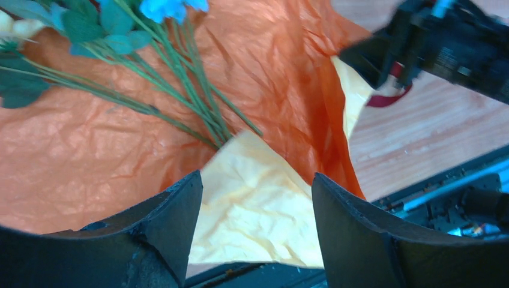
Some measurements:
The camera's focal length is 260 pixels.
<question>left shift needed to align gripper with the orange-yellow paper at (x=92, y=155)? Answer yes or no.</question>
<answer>Yes.</answer>
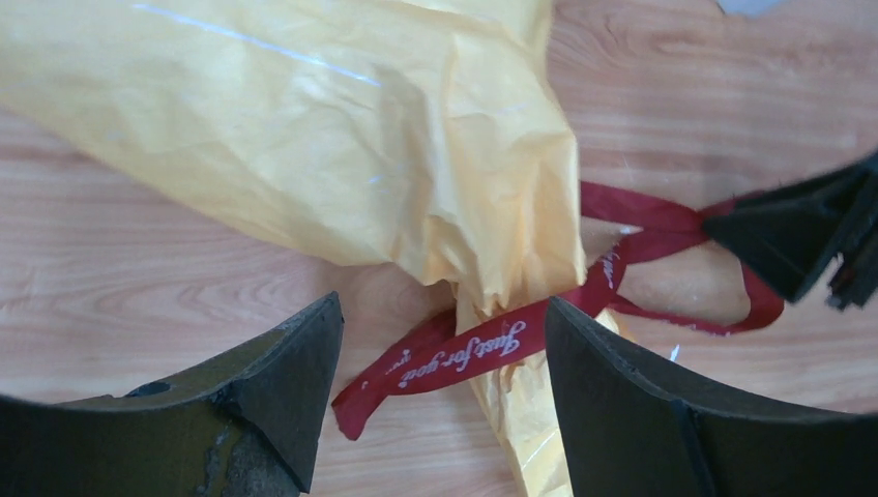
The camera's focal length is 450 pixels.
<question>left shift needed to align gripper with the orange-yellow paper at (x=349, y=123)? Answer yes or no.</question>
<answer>Yes.</answer>
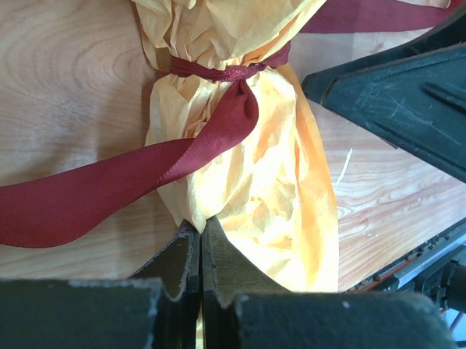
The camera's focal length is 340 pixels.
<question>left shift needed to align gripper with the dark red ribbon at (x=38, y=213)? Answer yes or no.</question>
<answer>Yes.</answer>
